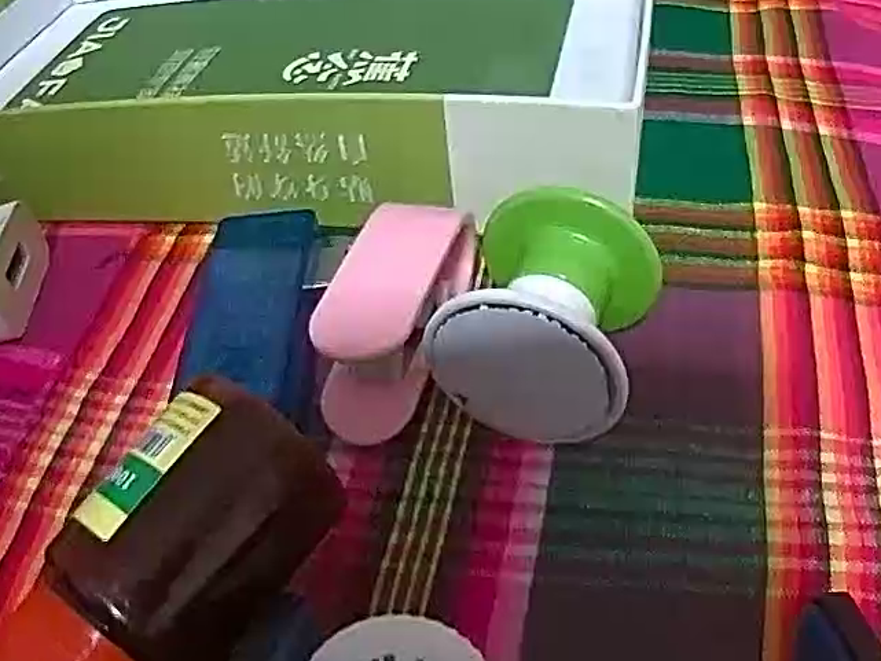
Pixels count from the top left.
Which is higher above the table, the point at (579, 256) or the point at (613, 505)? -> The point at (579, 256).
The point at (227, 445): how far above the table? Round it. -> About 0.03 meters.
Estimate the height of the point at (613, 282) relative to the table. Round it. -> About 0.02 meters.
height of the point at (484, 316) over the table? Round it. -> About 0.03 meters.
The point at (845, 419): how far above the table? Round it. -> About 0.00 meters.
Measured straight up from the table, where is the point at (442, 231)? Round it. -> About 0.02 meters.
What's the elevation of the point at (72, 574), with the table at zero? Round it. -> About 0.03 meters.
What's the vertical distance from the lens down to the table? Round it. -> About 0.12 meters.
